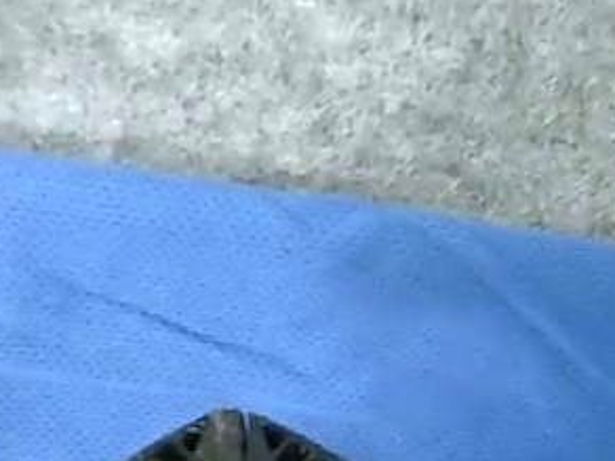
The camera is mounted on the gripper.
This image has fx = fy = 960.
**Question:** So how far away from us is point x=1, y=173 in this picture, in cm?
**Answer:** Point x=1, y=173 sits about 14.9 centimeters away.

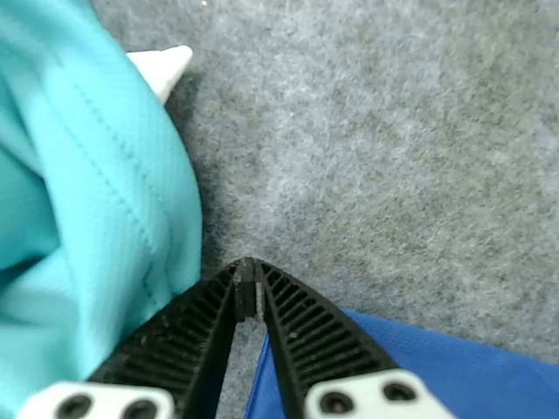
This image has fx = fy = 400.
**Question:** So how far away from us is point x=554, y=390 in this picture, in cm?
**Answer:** Point x=554, y=390 sits about 13.8 centimeters away.

